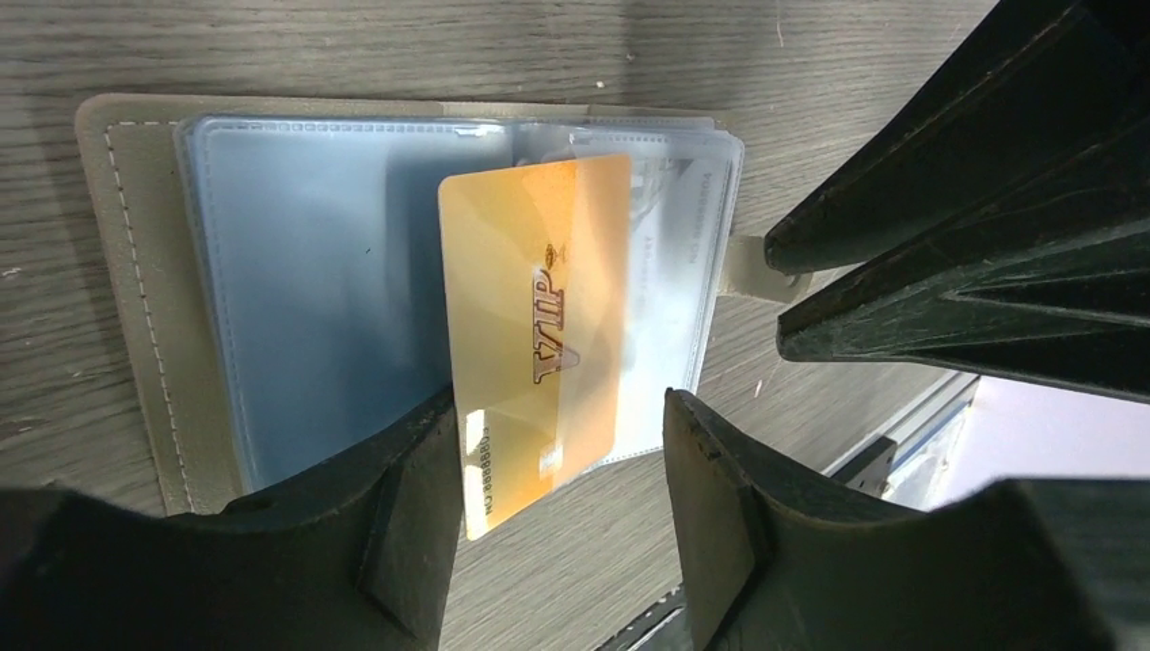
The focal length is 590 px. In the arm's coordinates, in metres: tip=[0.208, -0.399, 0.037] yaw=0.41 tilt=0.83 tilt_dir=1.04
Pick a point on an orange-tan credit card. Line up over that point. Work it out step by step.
Orange-tan credit card: at (533, 220)
Going straight down, the gripper lands at: (563, 398)
Error right in the image ≈ -0.010 m
Error up in the image ≈ 0.048 m
Image right, in the arm's axes = (cos(yaw), sin(yaw)) = (cos(0.41), sin(0.41)) = (0.917, 0.399)
Image up, in the arm's axes = (-sin(yaw), cos(yaw)) = (-0.399, 0.917)
Move = error right × image right + error up × image up = -0.010 × (0.917, 0.399) + 0.048 × (-0.399, 0.917) = (-0.028, 0.040) m
Target = tip + move = (0.208, -0.399) + (-0.028, 0.040) = (0.180, -0.359) m
Length of the move = √((-0.028)² + 0.040²) = 0.049 m
Lined up before the move (within 0.02 m)? 0.049 ≥ 0.02, so no
